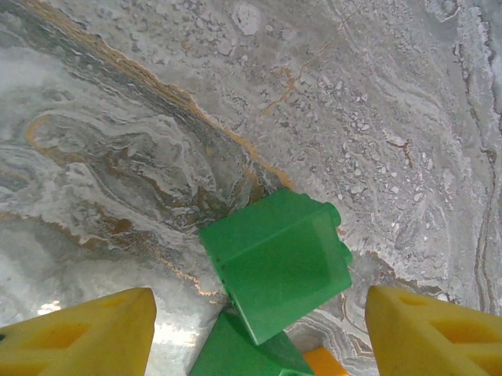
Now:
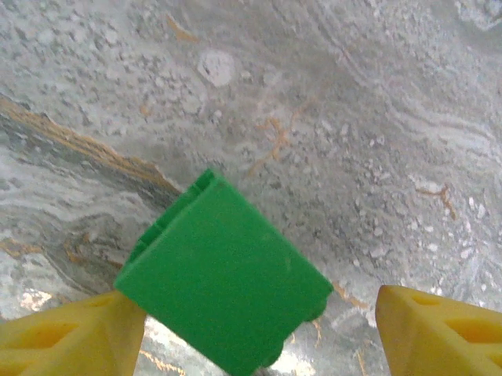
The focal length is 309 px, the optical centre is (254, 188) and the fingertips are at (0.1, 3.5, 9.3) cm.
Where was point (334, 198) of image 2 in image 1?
[327, 141]
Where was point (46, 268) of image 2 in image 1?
[87, 177]
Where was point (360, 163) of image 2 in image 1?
[348, 114]
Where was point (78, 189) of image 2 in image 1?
[123, 107]
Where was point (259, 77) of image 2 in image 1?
[279, 32]
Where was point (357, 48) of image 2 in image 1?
[353, 20]
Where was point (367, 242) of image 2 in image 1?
[349, 180]
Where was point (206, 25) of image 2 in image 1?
out of view
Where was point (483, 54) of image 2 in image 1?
[439, 40]
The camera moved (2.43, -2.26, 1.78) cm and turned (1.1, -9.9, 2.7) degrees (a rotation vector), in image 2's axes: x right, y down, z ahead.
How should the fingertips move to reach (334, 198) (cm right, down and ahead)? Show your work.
In image 1: (327, 141)
Lens distortion: small
With the camera's turn undone = (327, 141) rotated by (-1.1, 9.9, -2.7) degrees = (384, 140)
Disparity in y = 140 - 198 = -58 px
Pixels from centre = 140 - 188 = -48 px
Depth = (focal length * move down - pixels from centre * move ahead) / disparity = (309 * (-2.26) - (-48) * 1.78) / (-58) = (-698.34 - (-85.44)) / (-58) = -612.9 / (-58) = 10.6 cm
Right of the camera = (x - centre x) * depth / focal length = (334 - 254) * 10.6 / 309 = 2.7 cm
Down from the camera = (y - centre y) * depth / focal length = (198 - 188) * 10.6 / 309 = 0.3 cm
Offset = (right, down, depth) - fingertips = (2.7, 0.3, 10.6) - (0.1, 3.5, 9.3) = (2.6, -3.2, 1.3) cm
Between the fingers? no
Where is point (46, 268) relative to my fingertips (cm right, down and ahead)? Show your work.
In image 1: (87, 177)
Lens distortion: small
With the camera's turn undone = (87, 177) rotated by (-1.1, 9.9, -2.7) degrees = (151, 190)
Disparity in x = 151 - 46 = 105 px
Pixels from centre = 151 - 254 = -103 px
Depth = (focal length * move right - pixels from centre * move ahead) / disparity = (309 * 2.43 - (-103) * 1.78) / 105 = (750.87 - (-183.34)) / 105 = 934.21 / 105 = 8.9 cm
Right of the camera = (x - centre x) * depth / focal length = (46 - 254) * 8.9 / 309 = -6.0 cm
Down from the camera = (y - centre y) * depth / focal length = (268 - 188) * 8.9 / 309 = 2.3 cm
Offset = (right, down, depth) - fingertips = (-6.0, 2.3, 8.9) - (0.1, 3.5, 9.3) = (-6.1, -1.2, -0.4) cm
Between the fingers? no
